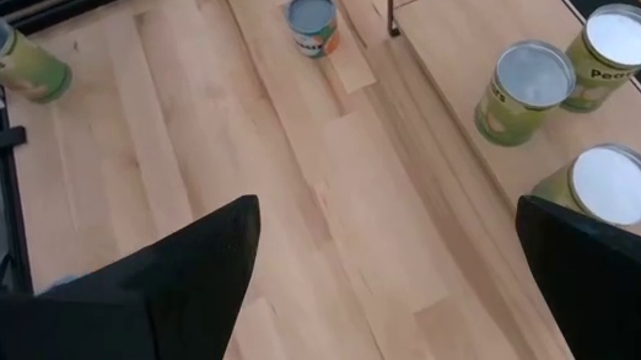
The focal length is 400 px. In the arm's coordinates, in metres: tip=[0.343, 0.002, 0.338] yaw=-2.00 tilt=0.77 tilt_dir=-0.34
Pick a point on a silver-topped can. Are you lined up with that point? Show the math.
Silver-topped can: at (603, 186)
Going straight down, the gripper lands at: (396, 288)
Gap right in the picture: about 0.166 m
Gap up in the picture: about 0.067 m
Picture right, in the arm's axes = (cos(yaw), sin(yaw)) = (cos(-2.00), sin(-2.00)) = (-0.416, -0.909)
Picture up, in the arm's axes = (-sin(yaw), cos(yaw)) = (0.909, -0.416)
Move = gap right * picture right + gap up * picture up = 0.166 * (-0.416, -0.909) + 0.067 * (0.909, -0.416) = (-0.008, -0.179) m
Goal = tip + move = (0.343, 0.002) + (-0.008, -0.179) = (0.335, -0.177) m
Distance to move = sqrt((-0.008)^2 + (-0.179)^2) = 0.179 m
Lined up (within 0.02 m)? 0.179 >= 0.02, so no
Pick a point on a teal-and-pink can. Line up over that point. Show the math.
Teal-and-pink can: at (312, 20)
Going straight down, the gripper lands at: (396, 288)
Gap right in the picture: about -0.093 m
Gap up in the picture: about 0.313 m
Picture right, in the arm's axes = (cos(yaw), sin(yaw)) = (cos(-2.00), sin(-2.00)) = (-0.416, -0.909)
Picture up, in the arm's axes = (-sin(yaw), cos(yaw)) = (0.909, -0.416)
Move = gap right * picture right + gap up * picture up = -0.093 * (-0.416, -0.909) + 0.313 * (0.909, -0.416) = (0.323, -0.046) m
Goal = tip + move = (0.343, 0.002) + (0.323, -0.046) = (0.666, -0.044) m
Distance to move = sqrt(0.323^2 + (-0.046)^2) = 0.326 m
Already lined up (within 0.02 m)? 0.326 >= 0.02, so no
